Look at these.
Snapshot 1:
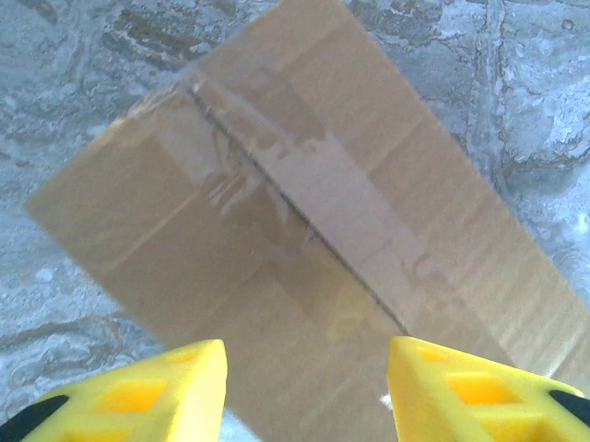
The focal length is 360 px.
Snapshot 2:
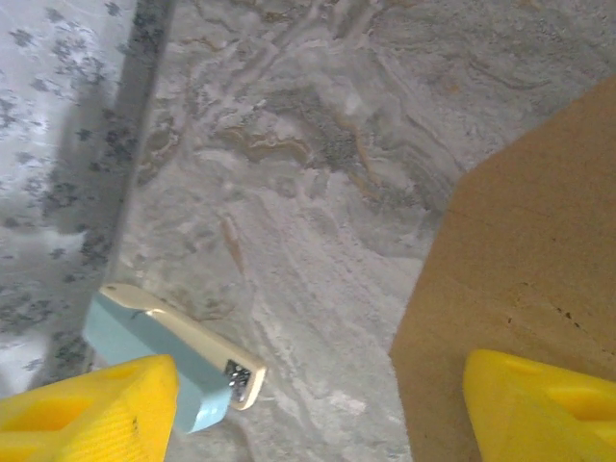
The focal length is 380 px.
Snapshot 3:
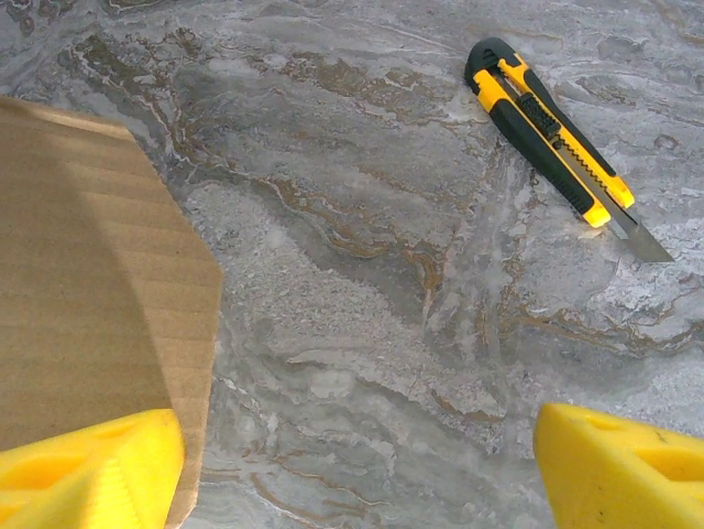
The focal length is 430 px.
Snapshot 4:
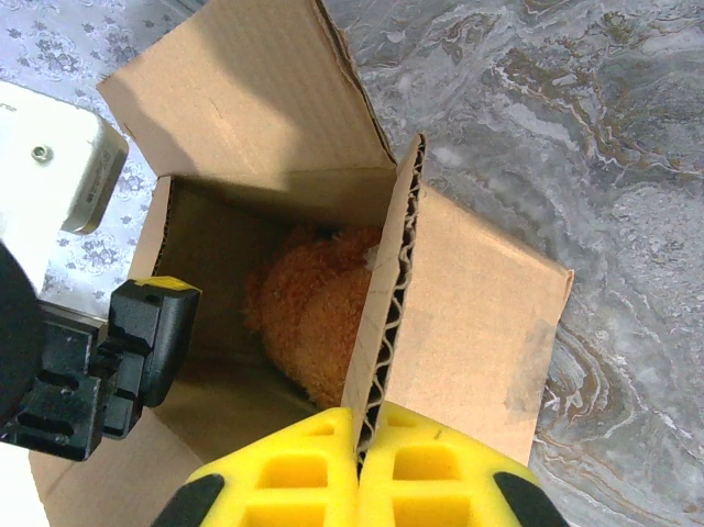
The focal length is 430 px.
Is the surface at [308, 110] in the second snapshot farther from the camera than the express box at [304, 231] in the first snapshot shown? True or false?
true
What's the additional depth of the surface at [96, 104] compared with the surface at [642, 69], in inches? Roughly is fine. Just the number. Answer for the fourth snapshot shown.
13
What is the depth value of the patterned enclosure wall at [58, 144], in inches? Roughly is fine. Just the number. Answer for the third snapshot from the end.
13
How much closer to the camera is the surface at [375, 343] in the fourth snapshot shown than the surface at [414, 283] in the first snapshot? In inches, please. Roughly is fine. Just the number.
2
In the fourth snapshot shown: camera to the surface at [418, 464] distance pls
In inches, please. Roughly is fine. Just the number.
3
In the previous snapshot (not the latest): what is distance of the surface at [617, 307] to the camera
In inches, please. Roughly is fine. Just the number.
10
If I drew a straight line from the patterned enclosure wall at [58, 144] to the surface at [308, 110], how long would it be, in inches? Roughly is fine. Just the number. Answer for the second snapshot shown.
9
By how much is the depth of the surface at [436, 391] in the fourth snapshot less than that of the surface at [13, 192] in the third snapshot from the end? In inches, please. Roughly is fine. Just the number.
5
